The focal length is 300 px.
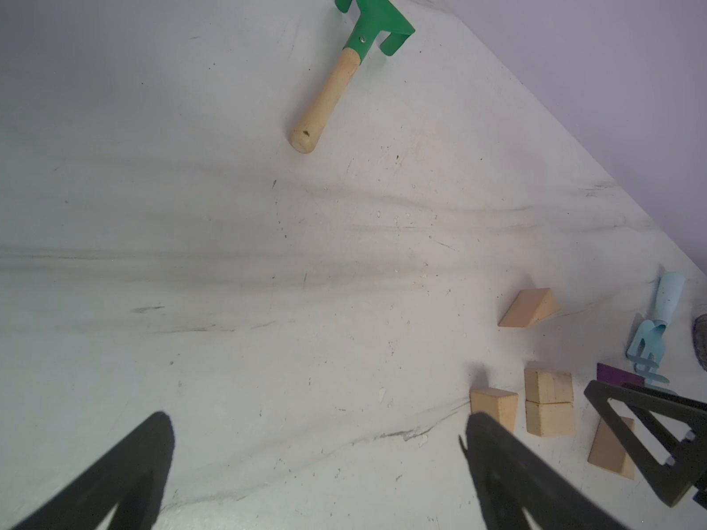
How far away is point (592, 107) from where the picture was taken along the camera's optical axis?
465 millimetres

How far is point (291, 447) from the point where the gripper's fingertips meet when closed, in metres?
0.132

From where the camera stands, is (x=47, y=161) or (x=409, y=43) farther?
(x=409, y=43)

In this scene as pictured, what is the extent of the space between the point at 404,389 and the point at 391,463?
0.172 ft

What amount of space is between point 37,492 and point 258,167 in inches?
8.44

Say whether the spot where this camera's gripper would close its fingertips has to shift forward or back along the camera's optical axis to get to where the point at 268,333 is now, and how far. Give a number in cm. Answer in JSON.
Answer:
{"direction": "forward", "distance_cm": 11.0}

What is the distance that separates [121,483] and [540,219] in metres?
0.450

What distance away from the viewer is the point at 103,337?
15.7 cm

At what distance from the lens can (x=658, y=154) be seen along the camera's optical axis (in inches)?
19.75

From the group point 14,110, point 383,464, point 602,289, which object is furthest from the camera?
point 602,289

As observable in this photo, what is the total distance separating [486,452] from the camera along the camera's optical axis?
3.56 inches

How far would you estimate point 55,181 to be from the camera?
0.154 m

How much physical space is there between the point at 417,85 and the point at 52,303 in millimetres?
349

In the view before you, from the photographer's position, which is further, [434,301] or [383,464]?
[434,301]

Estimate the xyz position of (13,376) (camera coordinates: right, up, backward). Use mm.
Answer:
(-175, -54, -136)

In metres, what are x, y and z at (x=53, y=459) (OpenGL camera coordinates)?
(-0.156, -0.095, -0.140)

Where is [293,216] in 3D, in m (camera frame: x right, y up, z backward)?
(-0.048, 0.036, -0.227)

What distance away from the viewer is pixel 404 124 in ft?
0.991

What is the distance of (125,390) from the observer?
0.159 meters

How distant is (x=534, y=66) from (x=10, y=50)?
0.549 meters

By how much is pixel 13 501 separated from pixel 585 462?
49.8cm

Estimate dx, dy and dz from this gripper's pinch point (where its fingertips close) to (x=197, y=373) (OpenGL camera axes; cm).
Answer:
(-8.9, -1.5, -8.4)

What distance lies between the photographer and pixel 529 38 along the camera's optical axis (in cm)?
41.0

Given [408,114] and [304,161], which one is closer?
[304,161]

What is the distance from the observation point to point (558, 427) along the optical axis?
330mm

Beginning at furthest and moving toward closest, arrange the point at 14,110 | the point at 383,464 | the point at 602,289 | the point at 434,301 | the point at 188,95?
the point at 602,289, the point at 434,301, the point at 383,464, the point at 188,95, the point at 14,110

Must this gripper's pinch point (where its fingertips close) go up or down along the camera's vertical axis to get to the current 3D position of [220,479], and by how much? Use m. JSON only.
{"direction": "down", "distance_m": 0.075}
